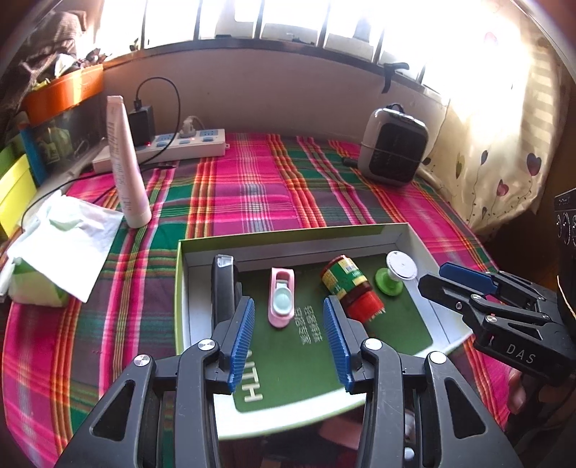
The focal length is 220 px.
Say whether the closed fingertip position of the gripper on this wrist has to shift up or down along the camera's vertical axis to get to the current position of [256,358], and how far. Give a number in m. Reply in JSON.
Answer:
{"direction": "down", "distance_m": 0.047}

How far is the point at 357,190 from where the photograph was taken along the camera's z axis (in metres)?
0.33

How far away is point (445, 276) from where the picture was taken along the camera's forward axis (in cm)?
16.2

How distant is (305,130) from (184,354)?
0.52m

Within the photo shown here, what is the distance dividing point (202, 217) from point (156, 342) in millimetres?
144

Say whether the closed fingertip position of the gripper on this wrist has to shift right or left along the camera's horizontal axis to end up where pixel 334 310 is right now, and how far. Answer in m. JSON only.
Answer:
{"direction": "right", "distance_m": 0.023}

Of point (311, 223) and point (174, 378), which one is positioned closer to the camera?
point (174, 378)

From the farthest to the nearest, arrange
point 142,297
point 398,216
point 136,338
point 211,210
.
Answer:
point 398,216 → point 211,210 → point 142,297 → point 136,338

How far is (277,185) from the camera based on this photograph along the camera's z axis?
30.2 centimetres

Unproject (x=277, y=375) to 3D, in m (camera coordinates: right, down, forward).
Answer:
(-0.007, 0.093, 0.139)

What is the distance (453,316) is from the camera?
0.555 ft

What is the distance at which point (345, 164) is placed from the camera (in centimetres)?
39.2

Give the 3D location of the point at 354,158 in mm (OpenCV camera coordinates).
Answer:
(142, -182, 425)

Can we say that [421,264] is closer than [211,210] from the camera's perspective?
Yes

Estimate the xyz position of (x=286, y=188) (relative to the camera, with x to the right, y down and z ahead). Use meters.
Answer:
(-0.002, -0.079, 0.300)

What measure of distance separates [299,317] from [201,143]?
1.002ft

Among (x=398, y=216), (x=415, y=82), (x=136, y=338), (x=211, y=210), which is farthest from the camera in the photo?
(x=415, y=82)

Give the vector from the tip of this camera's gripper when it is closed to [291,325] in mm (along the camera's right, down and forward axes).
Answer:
(4, 29, 38)

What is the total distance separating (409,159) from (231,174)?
29.8cm

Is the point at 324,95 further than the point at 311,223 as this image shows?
Yes

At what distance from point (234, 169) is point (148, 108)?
0.20 m

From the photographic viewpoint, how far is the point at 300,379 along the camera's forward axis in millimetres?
139

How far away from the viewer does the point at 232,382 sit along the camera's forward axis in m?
0.07

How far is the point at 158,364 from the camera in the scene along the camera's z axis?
67 mm

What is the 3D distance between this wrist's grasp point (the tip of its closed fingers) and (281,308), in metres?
0.03

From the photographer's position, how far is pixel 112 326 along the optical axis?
0.14 m

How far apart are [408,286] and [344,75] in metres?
0.46
